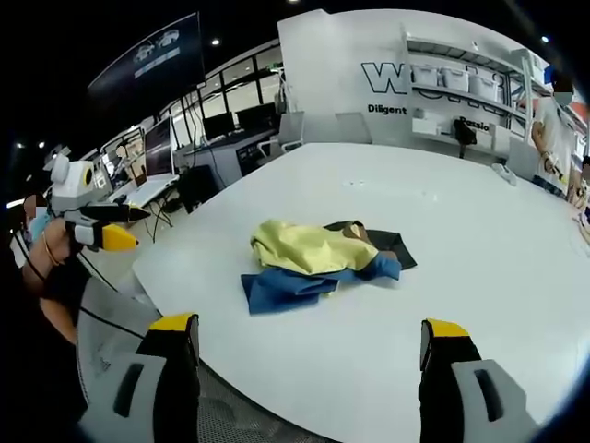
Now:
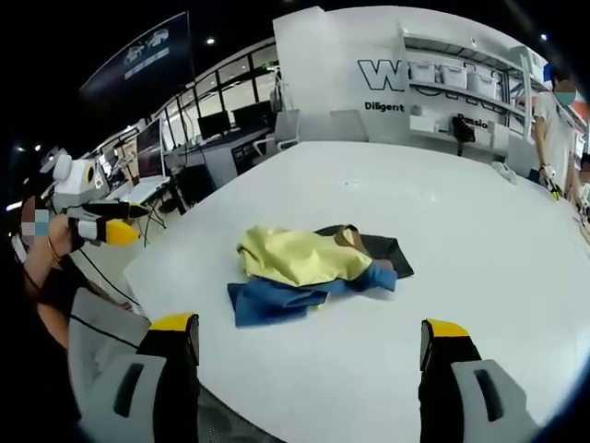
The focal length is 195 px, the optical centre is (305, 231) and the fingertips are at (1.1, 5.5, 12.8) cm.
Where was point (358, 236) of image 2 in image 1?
[364, 231]
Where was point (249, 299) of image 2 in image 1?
[263, 287]
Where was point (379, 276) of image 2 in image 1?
[385, 266]
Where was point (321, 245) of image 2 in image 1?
[331, 238]
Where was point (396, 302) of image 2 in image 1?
[401, 291]
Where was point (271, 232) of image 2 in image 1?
[284, 225]
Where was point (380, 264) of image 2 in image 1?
[385, 255]
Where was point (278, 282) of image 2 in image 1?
[292, 271]
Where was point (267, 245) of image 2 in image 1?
[281, 236]
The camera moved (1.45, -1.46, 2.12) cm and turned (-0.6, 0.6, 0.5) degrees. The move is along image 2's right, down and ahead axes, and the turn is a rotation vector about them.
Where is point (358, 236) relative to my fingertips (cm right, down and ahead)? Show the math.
Match in image 1: (364, 231)
Lens distortion: small
With the camera's turn undone = (364, 231) rotated by (0.6, -0.6, -0.5) degrees = (362, 228)
Parallax in y = 228 - 236 = -8 px, too small to triangulate
Estimated depth ~ 35.4 cm
Right of the camera = (x - centre x) * depth / focal length = (358 - 305) * 35.4 / 195 = 9.6 cm
Down from the camera = (y - centre y) * depth / focal length = (236 - 231) * 35.4 / 195 = 0.9 cm
Offset = (right, down, depth) - fingertips = (9.6, 0.9, 35.4) - (1.1, 5.5, 12.8) = (8.5, -4.6, 22.6) cm
If I closed now, would that point be between the fingertips? no
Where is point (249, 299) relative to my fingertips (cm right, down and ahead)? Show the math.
Match in image 1: (263, 287)
Lens distortion: too large to triangulate
Estimated depth ~ 25.7 cm
Right of the camera ~ -8.1 cm
Down from the camera ~ 9.7 cm
Offset = (right, down, depth) - fingertips = (-8.1, 9.7, 25.7) - (1.1, 5.5, 12.8) = (-9.2, 4.2, 12.9) cm
If I closed now, would that point be between the fingertips? no
